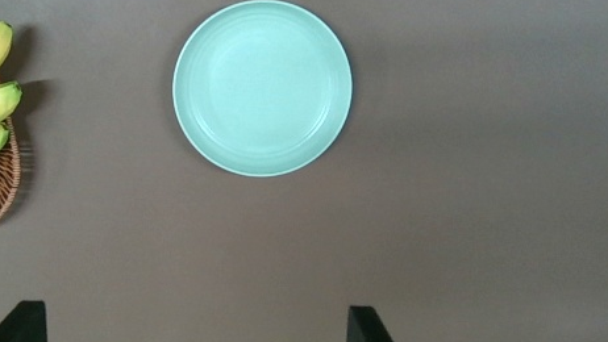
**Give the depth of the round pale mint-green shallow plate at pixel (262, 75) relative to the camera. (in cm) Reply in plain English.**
Maybe 58 cm.

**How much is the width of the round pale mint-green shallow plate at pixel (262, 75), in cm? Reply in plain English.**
My estimate is 20 cm.

